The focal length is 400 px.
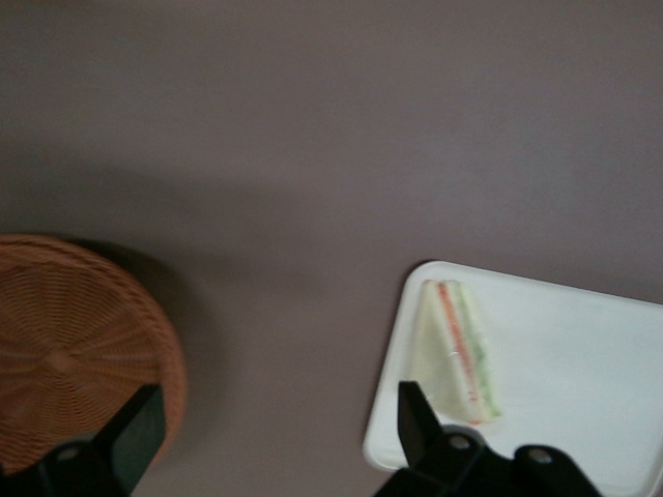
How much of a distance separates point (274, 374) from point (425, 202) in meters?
0.261

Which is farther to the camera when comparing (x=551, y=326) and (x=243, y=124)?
(x=551, y=326)

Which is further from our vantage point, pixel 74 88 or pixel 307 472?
pixel 307 472

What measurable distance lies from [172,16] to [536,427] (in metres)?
0.609

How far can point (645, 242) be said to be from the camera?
1.461 ft

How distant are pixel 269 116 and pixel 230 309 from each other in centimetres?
21.3

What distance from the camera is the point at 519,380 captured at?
47.5 cm

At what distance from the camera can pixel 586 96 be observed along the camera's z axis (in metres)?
0.411

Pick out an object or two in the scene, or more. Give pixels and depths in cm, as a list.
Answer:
- tray (580, 362): 47.3 cm
- basket (73, 352): 44.8 cm

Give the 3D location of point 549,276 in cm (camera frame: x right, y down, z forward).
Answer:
(24.3, 2.6, 45.1)

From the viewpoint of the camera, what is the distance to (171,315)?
45.1cm

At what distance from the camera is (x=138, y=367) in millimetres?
450

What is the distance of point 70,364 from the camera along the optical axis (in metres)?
0.451

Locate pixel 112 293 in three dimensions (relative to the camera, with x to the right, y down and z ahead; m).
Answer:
(-0.240, 0.043, 0.432)

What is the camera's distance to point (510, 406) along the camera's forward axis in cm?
48.1

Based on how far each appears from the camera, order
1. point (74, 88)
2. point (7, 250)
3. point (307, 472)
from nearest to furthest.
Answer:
1. point (7, 250)
2. point (74, 88)
3. point (307, 472)

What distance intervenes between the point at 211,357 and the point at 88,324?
138mm

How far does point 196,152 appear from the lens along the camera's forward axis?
0.415 m
